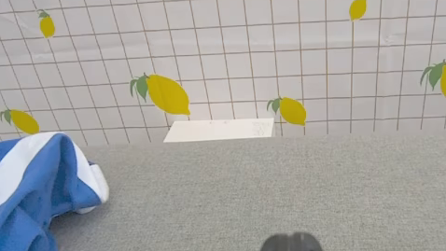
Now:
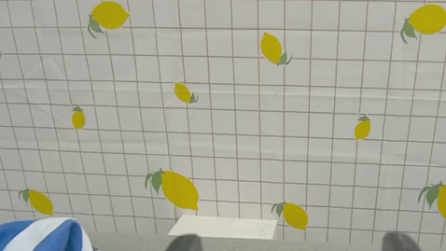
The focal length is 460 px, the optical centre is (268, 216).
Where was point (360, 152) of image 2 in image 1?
[357, 34]
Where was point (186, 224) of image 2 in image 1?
[180, 130]
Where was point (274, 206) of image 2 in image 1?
[270, 103]
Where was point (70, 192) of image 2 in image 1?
[53, 108]
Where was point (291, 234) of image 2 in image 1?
[290, 131]
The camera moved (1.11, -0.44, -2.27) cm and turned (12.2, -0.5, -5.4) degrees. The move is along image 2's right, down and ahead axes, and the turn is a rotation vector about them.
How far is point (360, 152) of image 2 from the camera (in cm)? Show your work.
In image 1: (357, 34)
Lens distortion: small
Without the rotation = (357, 34) rotated by (-12.2, 0.5, 5.4) degrees = (367, 148)
Disparity in x = 367 - 360 = 7 px, too small to triangulate
Depth ≈ 93.9 cm
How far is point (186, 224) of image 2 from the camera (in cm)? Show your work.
In image 1: (180, 130)
Lens distortion: small
Without the rotation = (180, 130) rotated by (-12.2, 0.5, 5.4) degrees = (189, 221)
Disparity in x = 189 - 186 = 3 px, too small to triangulate
Depth ≈ 100.4 cm
